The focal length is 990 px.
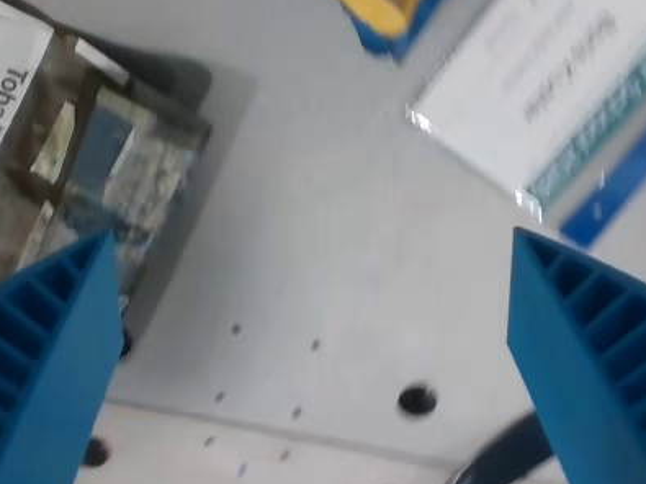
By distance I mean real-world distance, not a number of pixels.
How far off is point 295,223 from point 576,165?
0.12m

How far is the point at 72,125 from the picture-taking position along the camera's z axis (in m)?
0.39

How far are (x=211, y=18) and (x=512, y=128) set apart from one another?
0.13 meters

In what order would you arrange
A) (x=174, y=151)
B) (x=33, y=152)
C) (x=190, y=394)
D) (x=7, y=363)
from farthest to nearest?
(x=190, y=394), (x=33, y=152), (x=174, y=151), (x=7, y=363)

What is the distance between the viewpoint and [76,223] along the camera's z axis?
14.98 inches

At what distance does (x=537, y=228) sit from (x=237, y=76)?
0.14 meters

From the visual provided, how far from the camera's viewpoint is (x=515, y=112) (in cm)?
39.4

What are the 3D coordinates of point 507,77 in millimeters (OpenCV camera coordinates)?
(73, -65, 389)

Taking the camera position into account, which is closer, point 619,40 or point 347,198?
point 619,40

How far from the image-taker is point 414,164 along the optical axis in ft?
1.33

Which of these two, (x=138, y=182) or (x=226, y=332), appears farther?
(x=226, y=332)

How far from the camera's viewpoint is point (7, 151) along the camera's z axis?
0.40 m

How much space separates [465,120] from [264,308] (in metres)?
0.12

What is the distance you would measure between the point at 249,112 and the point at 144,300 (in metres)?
0.10

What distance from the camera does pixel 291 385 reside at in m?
0.45

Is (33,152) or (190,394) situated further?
(190,394)

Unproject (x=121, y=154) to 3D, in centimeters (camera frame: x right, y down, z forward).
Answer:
(-7.6, -3.3, 37.3)

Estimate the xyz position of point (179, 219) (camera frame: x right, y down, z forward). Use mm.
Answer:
(-60, -9, 414)

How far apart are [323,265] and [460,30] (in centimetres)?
11.4

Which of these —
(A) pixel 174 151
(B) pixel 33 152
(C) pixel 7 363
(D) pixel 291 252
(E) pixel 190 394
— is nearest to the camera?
(C) pixel 7 363

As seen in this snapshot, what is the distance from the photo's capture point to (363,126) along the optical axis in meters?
0.40

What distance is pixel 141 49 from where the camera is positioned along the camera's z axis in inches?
15.13

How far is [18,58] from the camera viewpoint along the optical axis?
0.38 m
